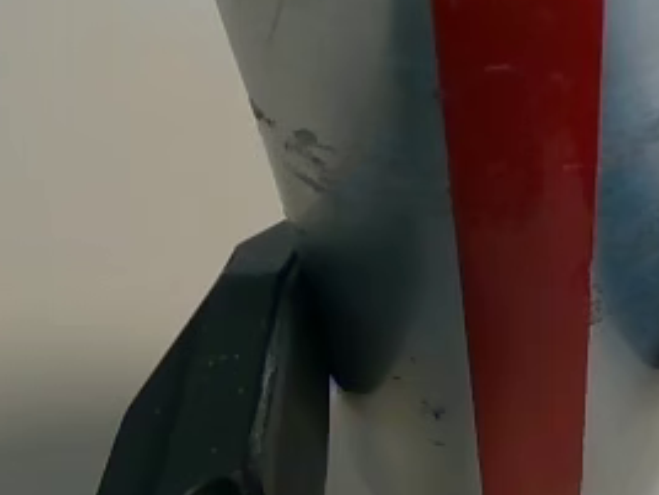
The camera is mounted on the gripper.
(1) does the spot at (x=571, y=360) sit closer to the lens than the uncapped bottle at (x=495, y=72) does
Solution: No.
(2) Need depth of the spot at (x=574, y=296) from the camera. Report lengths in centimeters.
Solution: Approx. 9.1 cm.
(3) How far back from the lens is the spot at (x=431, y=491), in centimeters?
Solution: Approx. 11.8 cm.
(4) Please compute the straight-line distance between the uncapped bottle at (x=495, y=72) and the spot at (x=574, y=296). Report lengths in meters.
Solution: Approx. 0.028 m.
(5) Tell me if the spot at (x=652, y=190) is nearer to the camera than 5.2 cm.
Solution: No.
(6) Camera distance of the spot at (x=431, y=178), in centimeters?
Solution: Approx. 8.2 cm.
